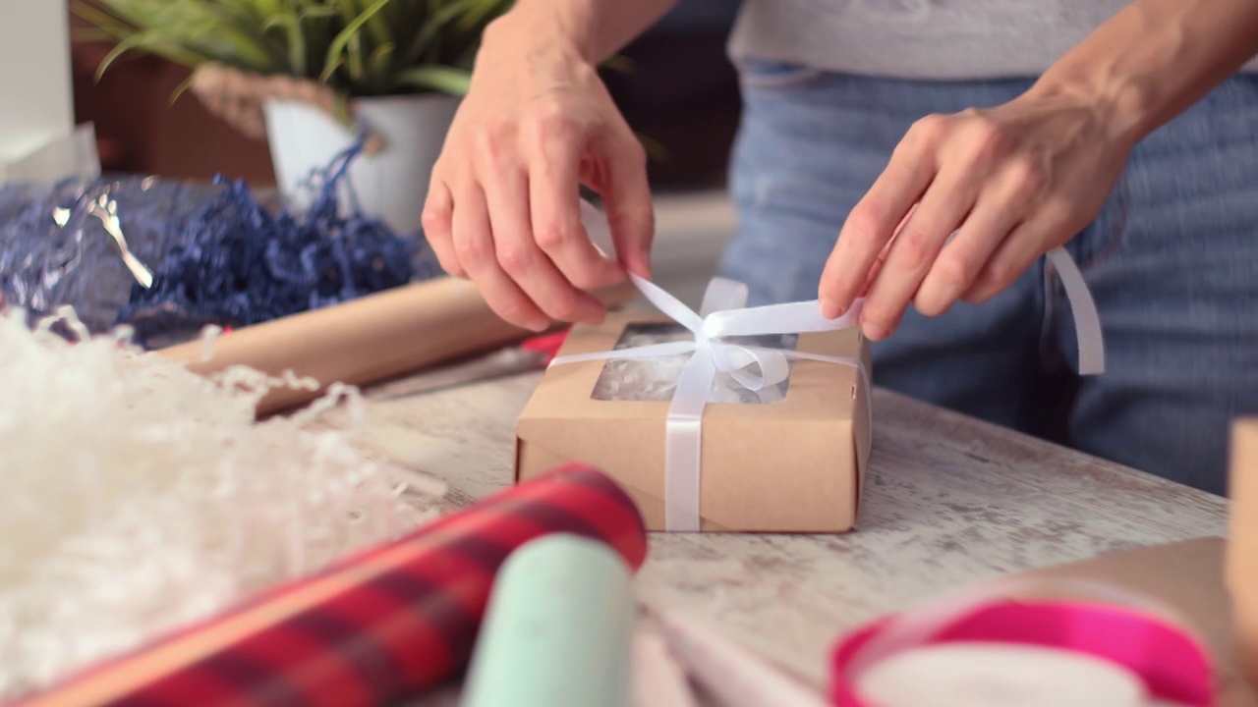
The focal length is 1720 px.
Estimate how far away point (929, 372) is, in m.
1.01
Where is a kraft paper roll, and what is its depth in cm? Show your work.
Position in the image: (365, 337)
Opposite edges: (161, 353), (629, 292)
Apparent size = √((629 - 161)² + (353 - 292)²) = 472 px
Real size ≈ 24.6 cm
Distance from the camera = focal length · real size / apparent size = 1720 · 24.6 / 472 = 89.6 cm
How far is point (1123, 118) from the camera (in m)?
0.76
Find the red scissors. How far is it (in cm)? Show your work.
Position in the image: (476, 369)
Opposite edges: (368, 397), (566, 336)
Apparent size = √((566 - 368)² + (397 - 336)²) = 207 px
Real size ≈ 11.3 cm
Distance from the camera = focal length · real size / apparent size = 1720 · 11.3 / 207 = 93.9 cm
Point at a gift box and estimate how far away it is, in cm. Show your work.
Position in the image: (713, 411)
Opposite edges: (531, 399), (871, 426)
Apparent size = √((871 - 531)² + (426 - 399)²) = 341 px
Real size ≈ 14.0 cm
Distance from the camera = focal length · real size / apparent size = 1720 · 14.0 / 341 = 70.6 cm
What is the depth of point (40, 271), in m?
0.88
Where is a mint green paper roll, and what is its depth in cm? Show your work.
Position in the image: (555, 629)
Opposite edges: (510, 706), (605, 545)
Apparent size = √((605 - 510)² + (706 - 545)²) = 187 px
Real size ≈ 5.8 cm
Distance from the camera = focal length · real size / apparent size = 1720 · 5.8 / 187 = 53.3 cm
